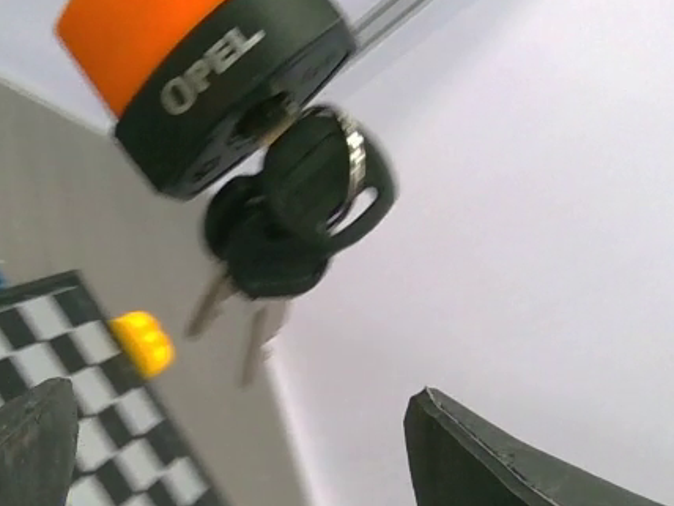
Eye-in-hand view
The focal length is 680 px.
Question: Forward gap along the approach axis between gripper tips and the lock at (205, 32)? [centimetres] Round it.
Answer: 3 centimetres

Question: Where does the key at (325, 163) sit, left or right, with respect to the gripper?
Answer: Right

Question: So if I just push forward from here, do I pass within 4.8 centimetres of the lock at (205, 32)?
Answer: No

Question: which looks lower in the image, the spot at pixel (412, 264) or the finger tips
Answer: The finger tips

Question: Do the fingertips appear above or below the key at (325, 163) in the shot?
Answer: Below

